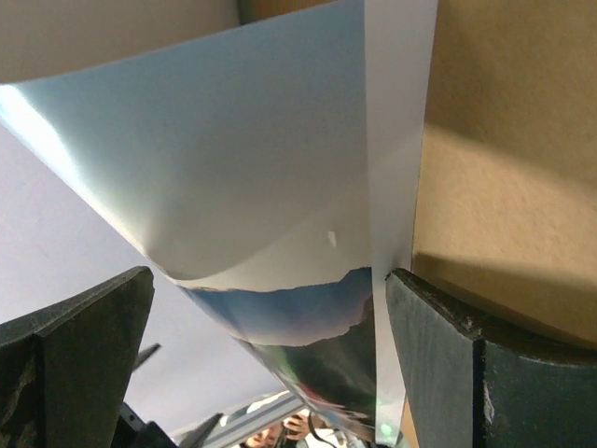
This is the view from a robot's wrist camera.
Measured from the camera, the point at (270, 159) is 11 cm away.
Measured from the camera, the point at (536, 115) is 7 cm away.
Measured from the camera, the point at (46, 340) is 8 cm away.
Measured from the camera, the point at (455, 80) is 9 cm away.
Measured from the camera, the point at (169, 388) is 65 cm away.
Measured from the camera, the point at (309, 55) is 9 cm away.
